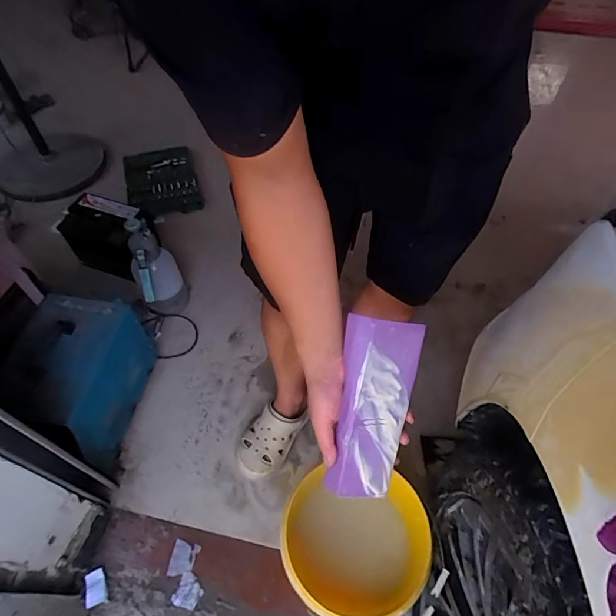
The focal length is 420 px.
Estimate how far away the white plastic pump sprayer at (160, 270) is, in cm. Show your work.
Opposite edges: (133, 217), (174, 311)
Physical size ≈ 28.7 cm
Apparent size = √((174 − 133)² + (311 − 217)²) = 103 px
Depth = focal length × physical size / apparent size = 420 × 28.7 / 103 = 117.0 cm
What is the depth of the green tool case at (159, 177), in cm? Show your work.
Opposite edges: (126, 191), (198, 178)
Physical size ≈ 28.7 cm
Apparent size = √((198 − 126)² + (191 − 178)²) = 73 px
Depth = focal length × physical size / apparent size = 420 × 28.7 / 73 = 165.1 cm
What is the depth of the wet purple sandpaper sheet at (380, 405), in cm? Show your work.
Opposite edges: (387, 320), (358, 497)
Physical size ≈ 22.0 cm
Apparent size = √((387 − 358)² + (497 − 320)²) = 179 px
Depth = focal length × physical size / apparent size = 420 × 22.0 / 179 = 51.6 cm
